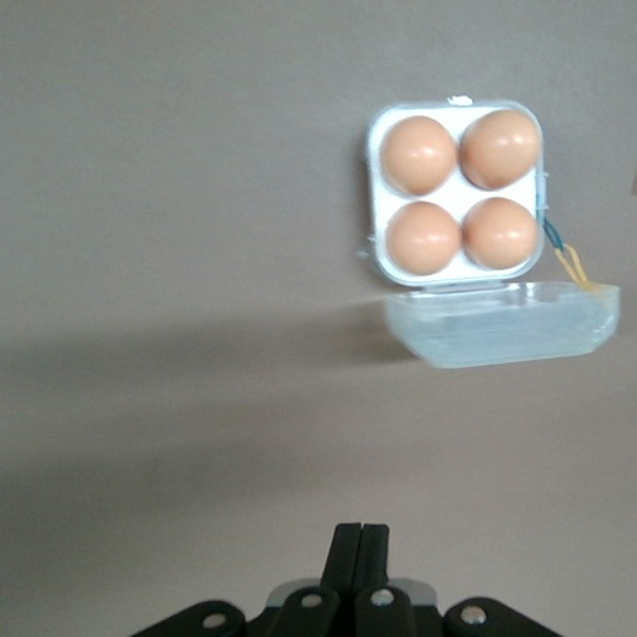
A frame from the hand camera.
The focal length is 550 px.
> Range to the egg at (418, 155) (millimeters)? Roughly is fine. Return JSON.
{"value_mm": 292}
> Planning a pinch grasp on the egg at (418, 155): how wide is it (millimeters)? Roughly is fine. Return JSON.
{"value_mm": 41}
